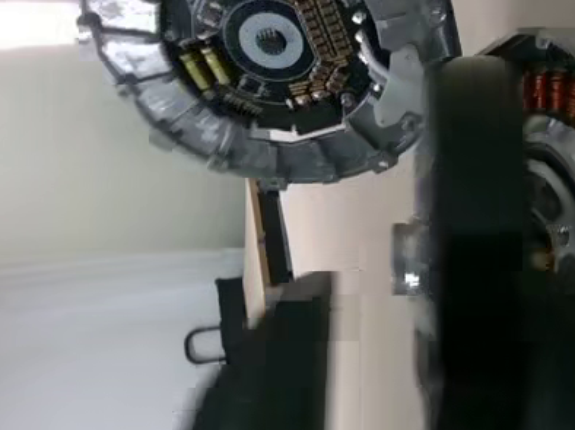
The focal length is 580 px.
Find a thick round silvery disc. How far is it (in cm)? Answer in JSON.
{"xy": [269, 12], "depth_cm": 13.5}
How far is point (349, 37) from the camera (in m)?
0.138
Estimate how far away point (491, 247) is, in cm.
7.6
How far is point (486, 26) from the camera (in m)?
0.181
